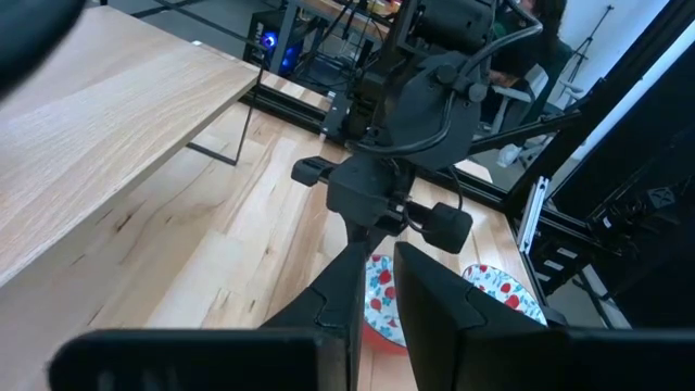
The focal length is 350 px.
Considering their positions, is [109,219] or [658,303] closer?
[109,219]

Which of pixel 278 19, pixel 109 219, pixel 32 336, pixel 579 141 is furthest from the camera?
pixel 278 19

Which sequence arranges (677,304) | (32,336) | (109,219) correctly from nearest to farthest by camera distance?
(32,336), (109,219), (677,304)

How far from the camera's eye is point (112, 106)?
0.925 feet

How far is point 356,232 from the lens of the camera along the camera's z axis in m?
0.36

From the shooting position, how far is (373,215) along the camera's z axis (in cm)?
28.7

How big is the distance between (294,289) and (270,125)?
1.164 ft

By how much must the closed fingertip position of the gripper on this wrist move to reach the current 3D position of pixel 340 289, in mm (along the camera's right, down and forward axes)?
(-12, 0, -37)

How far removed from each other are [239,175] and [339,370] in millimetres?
493

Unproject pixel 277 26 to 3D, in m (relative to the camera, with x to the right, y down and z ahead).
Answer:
(-0.492, -1.170, 2.371)

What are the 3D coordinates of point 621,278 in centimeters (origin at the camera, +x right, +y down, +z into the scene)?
(171.0, 49.9, 218.8)

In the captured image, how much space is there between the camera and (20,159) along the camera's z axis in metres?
0.21

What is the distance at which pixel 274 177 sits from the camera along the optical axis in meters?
0.54

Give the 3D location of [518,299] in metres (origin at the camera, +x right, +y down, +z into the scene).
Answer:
(0.224, 0.133, 0.465)

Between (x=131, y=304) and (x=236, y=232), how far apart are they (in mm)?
137

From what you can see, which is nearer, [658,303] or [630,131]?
[658,303]

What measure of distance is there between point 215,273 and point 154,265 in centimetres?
5.9

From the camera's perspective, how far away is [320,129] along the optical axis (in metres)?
0.68

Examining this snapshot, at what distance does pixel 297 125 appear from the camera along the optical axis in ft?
2.25

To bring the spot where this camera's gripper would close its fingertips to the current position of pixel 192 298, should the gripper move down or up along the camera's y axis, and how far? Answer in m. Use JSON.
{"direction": "down", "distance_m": 0.079}

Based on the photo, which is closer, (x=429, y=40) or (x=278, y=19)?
(x=429, y=40)

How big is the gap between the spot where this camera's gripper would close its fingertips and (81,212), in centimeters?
19.1

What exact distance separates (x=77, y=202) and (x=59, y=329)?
148mm

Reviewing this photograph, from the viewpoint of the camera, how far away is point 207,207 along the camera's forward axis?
17.38 inches

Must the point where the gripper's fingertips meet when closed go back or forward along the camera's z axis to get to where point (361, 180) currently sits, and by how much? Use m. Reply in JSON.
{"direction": "forward", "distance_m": 0.179}

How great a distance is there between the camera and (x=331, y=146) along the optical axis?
67.8 cm

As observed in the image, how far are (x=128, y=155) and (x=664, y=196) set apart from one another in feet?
2.90
